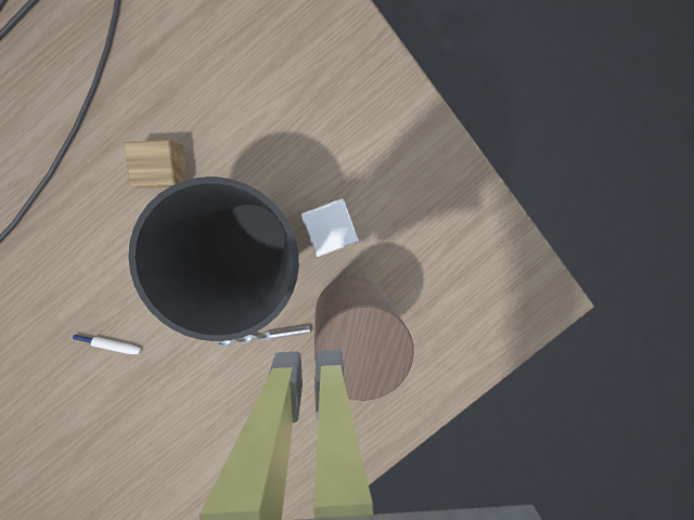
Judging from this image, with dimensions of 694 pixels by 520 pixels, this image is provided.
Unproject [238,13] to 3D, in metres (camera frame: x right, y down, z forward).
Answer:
(-0.072, -0.162, 0.267)

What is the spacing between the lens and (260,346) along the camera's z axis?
0.304m

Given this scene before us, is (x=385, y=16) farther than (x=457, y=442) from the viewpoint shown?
No

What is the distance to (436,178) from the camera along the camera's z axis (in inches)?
11.55

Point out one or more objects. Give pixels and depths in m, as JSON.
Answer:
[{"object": "cylinder", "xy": [363, 337], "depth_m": 0.221}, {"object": "plug", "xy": [110, 345], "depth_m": 0.289}, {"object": "cube", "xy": [330, 228], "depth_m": 0.264}, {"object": "cup", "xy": [214, 259], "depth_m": 0.276}]

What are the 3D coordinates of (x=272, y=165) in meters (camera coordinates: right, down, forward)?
(-0.052, -0.066, 0.284)

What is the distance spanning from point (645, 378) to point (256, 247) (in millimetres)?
1351

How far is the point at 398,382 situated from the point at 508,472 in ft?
3.997

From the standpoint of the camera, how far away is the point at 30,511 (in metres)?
0.311

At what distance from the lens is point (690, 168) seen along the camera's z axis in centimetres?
110.2

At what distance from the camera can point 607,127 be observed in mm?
1068

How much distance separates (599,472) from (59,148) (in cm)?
153.2

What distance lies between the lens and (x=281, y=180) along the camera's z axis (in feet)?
0.938

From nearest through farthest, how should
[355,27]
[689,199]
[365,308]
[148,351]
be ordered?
[365,308] → [355,27] → [148,351] → [689,199]

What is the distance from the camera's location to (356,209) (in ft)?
0.961

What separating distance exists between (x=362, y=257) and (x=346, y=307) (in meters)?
0.082

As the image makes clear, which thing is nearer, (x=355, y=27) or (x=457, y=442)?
(x=355, y=27)

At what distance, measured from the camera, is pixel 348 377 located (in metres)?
0.224
